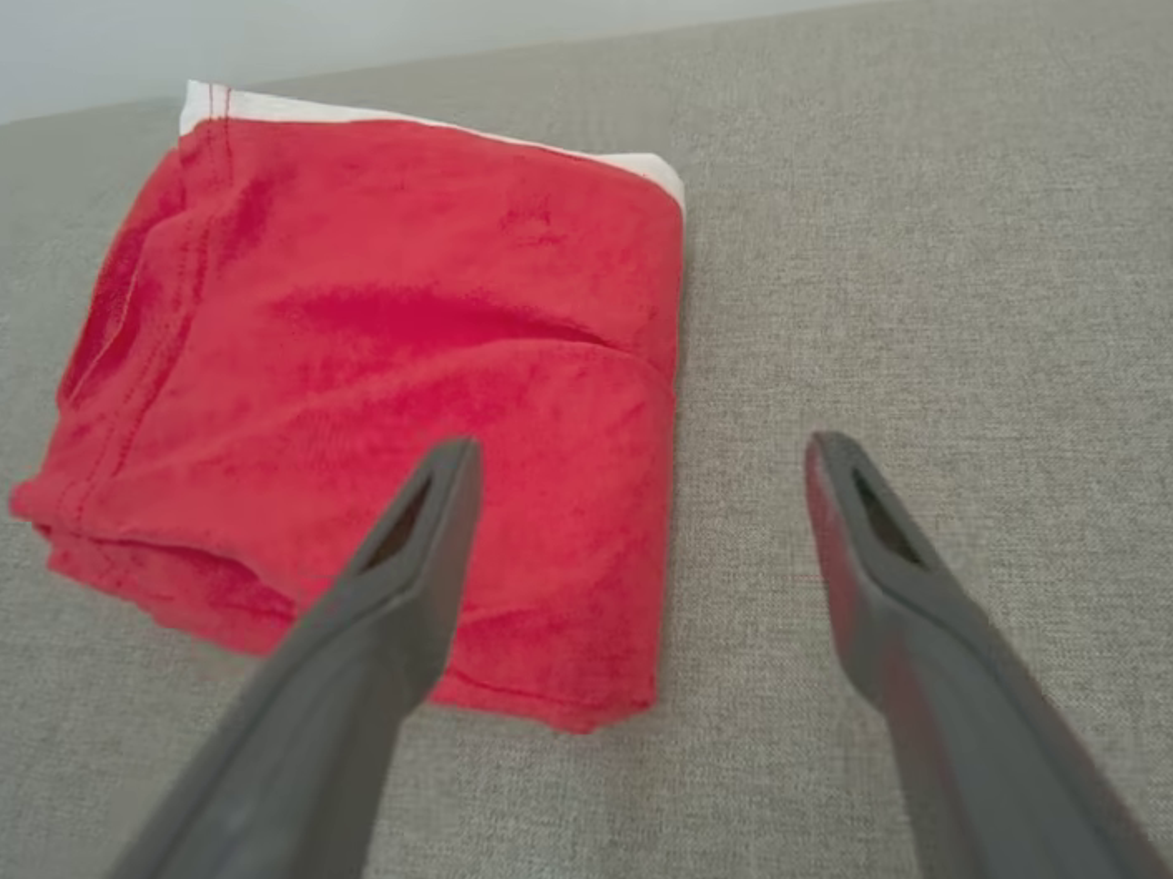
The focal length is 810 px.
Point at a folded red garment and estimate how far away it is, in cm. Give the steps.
Location: (373, 324)
Edges: (73, 355), (671, 453)
Span in the image = √((671 − 73)² + (453 − 355)²) = 606 px
True span ≈ 16.2 cm
Depth = focal length × true span ÷ span in the image = 810 × 16.2 ÷ 606 = 21.7 cm
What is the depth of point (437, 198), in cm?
21.5
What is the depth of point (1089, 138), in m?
0.263
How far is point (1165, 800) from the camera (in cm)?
15.7
